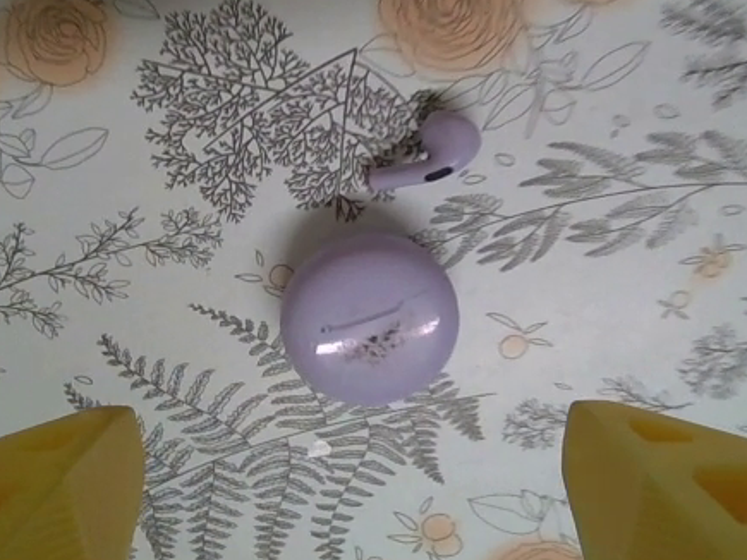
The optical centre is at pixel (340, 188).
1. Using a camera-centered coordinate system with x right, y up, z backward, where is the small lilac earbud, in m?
(0.029, 0.013, -0.176)
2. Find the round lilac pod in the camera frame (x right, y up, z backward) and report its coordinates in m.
(0.007, -0.034, -0.176)
